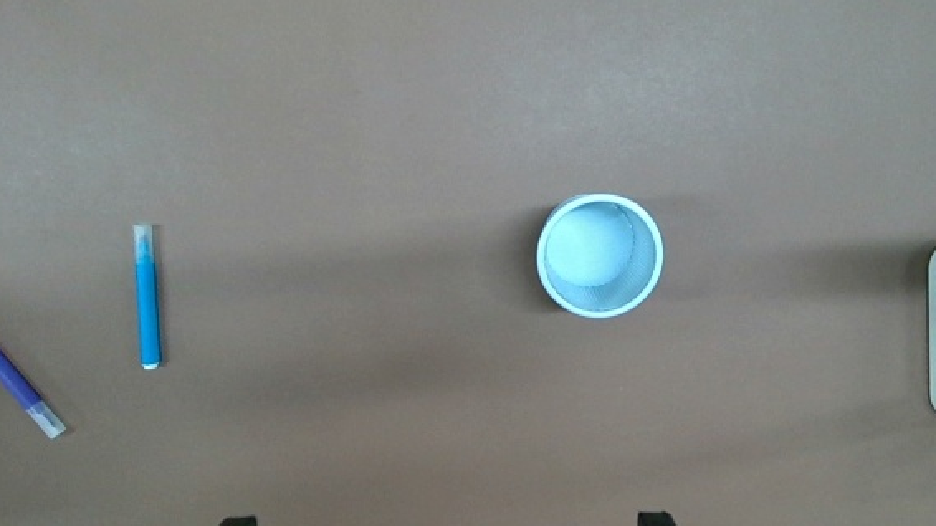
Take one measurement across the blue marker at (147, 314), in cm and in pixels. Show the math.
Physical span ≈ 13.0 cm
Edge pixels: (142, 224), (151, 367)
Span in the image = sqrt((151 - 142)^2 + (367 - 224)^2) = 143 px
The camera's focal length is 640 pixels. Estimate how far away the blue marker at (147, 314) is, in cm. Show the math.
Distance from the camera = focal length * physical span / span in the image = 640 * 13.0 / 143 = 58.2 cm
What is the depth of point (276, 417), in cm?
59.7
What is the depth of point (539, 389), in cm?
58.2
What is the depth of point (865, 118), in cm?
52.3
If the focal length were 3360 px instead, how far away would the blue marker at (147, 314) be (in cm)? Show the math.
Distance from the camera = focal length * physical span / span in the image = 3360 * 13.0 / 143 = 305.5 cm
